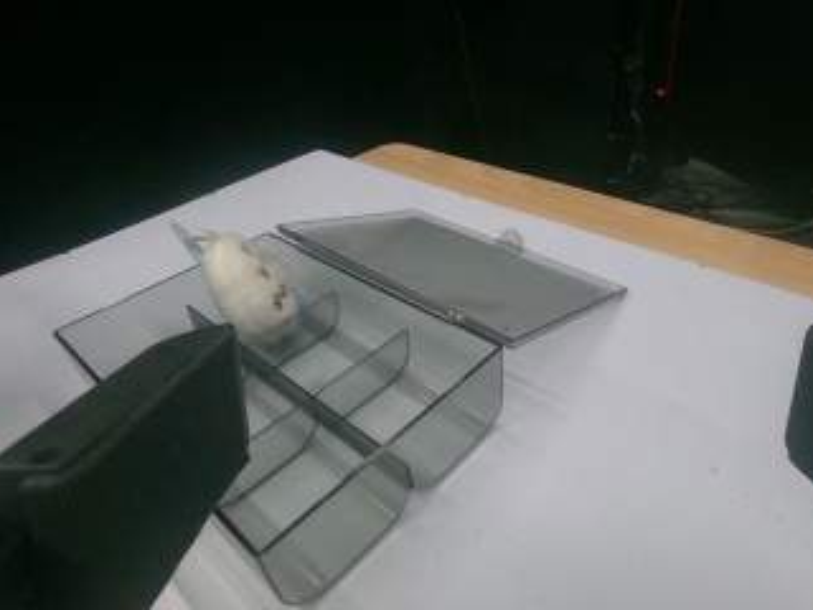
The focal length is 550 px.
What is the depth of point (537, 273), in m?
0.362
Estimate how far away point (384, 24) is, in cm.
127.2
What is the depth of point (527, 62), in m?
1.457
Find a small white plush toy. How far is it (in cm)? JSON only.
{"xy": [242, 273], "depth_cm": 28.7}
